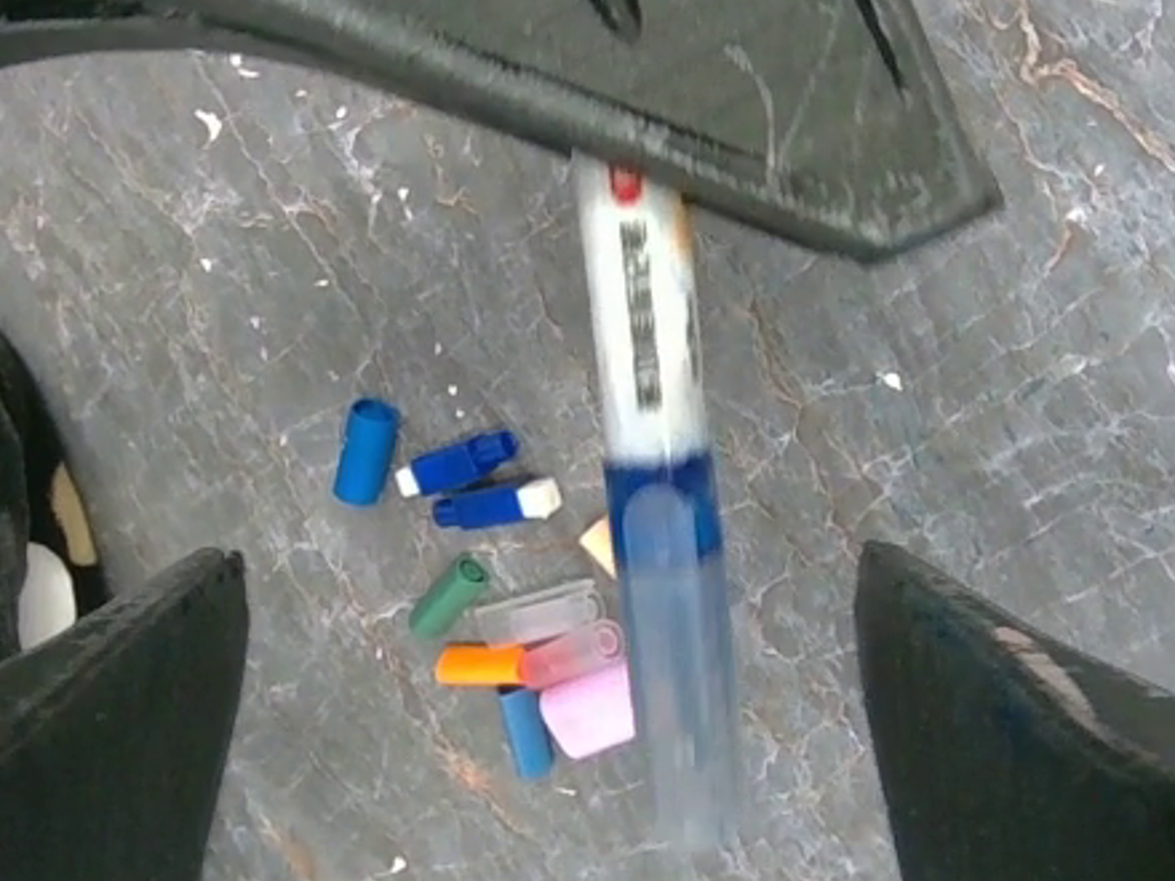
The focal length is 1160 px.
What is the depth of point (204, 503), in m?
0.416
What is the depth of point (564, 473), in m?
0.346
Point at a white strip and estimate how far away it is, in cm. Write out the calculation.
Location: (634, 236)
Endpoints: (632, 203), (661, 461)
Apparent size = √((661 - 632)² + (461 - 203)²) = 260 px
Actual size ≈ 2.6 cm
Distance = focal length · actual size / apparent size = 1160 · 2.6 / 260 = 11.6 cm
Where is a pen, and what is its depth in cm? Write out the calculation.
Location: (666, 529)
Endpoints: (610, 506), (714, 495)
Apparent size = √((714 - 610)² + (506 - 495)²) = 105 px
Actual size ≈ 1.1 cm
Distance = focal length · actual size / apparent size = 1160 · 1.1 / 105 = 12.2 cm
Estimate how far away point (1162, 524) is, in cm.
27.5
